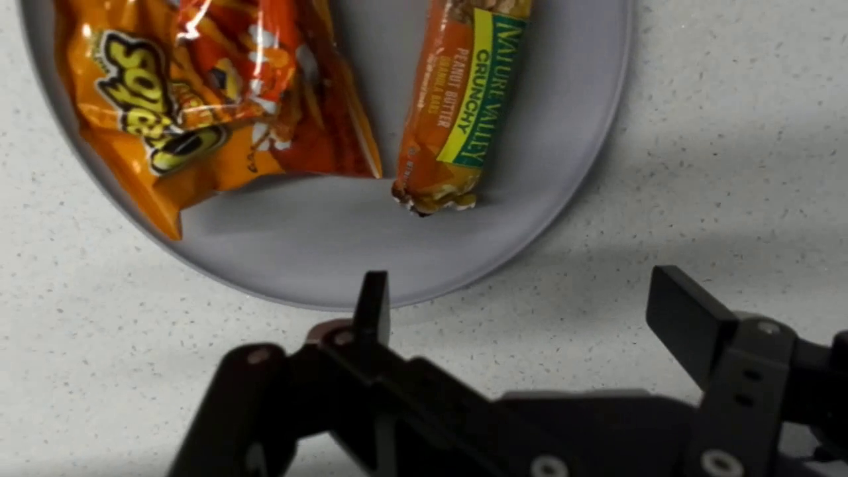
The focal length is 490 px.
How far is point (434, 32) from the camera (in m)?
0.209
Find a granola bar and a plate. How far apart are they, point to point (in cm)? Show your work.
Granola bar: at (460, 99), depth ~ 21.5 cm
Plate: at (318, 252), depth ~ 26.9 cm
Difference across the image ~ 10.2 cm
Depth difference = 26.9 - 21.5 = 5.4 cm
Distance = sqrt(difference across the image**2 + depth difference**2) = sqrt(10.2**2 + 5.4**2) = 11.5 cm
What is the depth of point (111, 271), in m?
0.275
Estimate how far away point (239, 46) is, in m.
0.188
